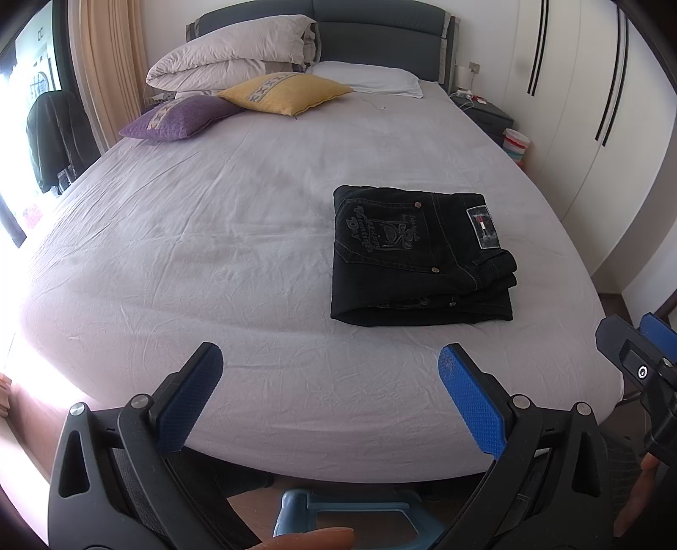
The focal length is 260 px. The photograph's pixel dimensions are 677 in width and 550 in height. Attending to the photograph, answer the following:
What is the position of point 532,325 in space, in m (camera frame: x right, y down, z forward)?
(0.300, 0.071, 0.301)

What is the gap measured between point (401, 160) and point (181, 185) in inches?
21.33

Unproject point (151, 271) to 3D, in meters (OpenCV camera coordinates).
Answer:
(-0.296, -0.011, 0.358)

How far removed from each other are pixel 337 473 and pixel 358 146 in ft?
2.277

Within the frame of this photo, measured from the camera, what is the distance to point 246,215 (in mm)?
445

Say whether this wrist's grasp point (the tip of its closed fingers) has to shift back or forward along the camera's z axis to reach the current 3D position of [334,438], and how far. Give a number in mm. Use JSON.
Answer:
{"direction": "forward", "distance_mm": 98}

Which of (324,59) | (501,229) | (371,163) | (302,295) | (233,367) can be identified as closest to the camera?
(233,367)

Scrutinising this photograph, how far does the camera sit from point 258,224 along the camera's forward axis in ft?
1.412

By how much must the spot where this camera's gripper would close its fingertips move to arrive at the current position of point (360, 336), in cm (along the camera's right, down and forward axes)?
(3.4, 3.3, 16.8)

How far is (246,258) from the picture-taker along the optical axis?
0.380 meters

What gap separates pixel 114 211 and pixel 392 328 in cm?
69.4

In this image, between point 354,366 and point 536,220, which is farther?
point 536,220

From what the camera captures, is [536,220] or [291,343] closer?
[291,343]

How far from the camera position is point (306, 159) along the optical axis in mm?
580

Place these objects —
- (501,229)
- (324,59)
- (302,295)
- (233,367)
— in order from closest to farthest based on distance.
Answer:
(233,367) → (302,295) → (501,229) → (324,59)

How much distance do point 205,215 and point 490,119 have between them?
6.337 ft

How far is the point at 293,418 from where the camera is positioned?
9.40 inches

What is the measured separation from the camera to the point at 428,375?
265 millimetres

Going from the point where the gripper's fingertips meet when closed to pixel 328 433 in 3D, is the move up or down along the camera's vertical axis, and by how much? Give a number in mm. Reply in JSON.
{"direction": "down", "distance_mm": 121}

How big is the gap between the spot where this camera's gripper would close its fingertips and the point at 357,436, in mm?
161

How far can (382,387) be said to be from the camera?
25.9 cm

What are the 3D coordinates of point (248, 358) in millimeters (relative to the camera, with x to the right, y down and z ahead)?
(-93, 92, 277)

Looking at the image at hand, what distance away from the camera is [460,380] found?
0.094m

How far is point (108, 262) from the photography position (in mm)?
372

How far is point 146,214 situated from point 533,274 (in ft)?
2.574

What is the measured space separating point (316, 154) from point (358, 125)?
0.264 meters

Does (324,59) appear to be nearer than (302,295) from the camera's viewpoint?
No
